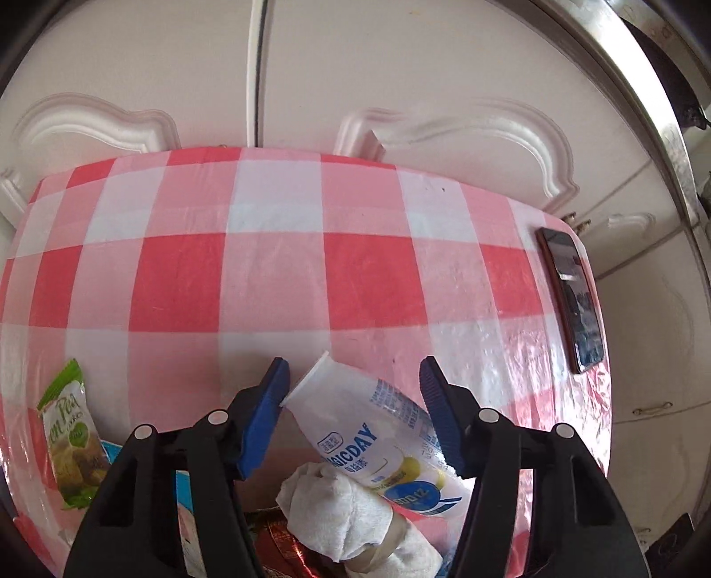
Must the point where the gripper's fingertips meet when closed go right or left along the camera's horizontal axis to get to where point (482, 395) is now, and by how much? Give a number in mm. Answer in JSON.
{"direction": "right", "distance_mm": 76}

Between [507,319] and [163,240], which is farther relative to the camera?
[507,319]

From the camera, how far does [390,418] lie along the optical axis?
9.5 cm

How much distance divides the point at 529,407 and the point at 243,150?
0.270 metres

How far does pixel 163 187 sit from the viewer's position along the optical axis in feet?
0.451

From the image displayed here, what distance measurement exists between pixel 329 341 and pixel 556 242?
0.230m

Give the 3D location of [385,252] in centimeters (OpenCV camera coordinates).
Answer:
(1.7, -2.4, 16.1)

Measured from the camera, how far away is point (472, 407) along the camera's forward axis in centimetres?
8.0

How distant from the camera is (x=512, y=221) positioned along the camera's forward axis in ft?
0.678

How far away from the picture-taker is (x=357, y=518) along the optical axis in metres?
0.078

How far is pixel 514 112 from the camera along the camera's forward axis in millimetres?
151

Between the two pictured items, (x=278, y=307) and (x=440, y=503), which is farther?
(x=278, y=307)

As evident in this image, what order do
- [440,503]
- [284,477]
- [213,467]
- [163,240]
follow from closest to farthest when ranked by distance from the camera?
1. [213,467]
2. [440,503]
3. [284,477]
4. [163,240]

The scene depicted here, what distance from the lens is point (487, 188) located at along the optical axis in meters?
0.237

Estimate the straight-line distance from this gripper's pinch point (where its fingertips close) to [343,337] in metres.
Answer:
0.016

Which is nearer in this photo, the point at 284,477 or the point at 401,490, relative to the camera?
the point at 401,490

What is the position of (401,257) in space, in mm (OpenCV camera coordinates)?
(27, -22, 163)

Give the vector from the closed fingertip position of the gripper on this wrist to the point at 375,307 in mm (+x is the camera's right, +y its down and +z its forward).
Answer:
(10, -28, 17)

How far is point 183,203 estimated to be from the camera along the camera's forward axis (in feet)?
0.453

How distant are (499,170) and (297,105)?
18.8 centimetres

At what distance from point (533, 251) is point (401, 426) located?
196 millimetres

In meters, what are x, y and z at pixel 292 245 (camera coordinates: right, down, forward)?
(-0.036, -0.027, 0.147)

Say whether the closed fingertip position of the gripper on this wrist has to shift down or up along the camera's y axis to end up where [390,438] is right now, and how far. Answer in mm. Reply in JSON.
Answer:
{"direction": "down", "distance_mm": 19}

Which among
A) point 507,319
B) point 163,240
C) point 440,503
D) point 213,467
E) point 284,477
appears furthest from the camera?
point 507,319

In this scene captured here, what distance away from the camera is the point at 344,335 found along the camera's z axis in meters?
0.139

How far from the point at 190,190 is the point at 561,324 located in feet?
0.980

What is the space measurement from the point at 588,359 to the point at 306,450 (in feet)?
0.793
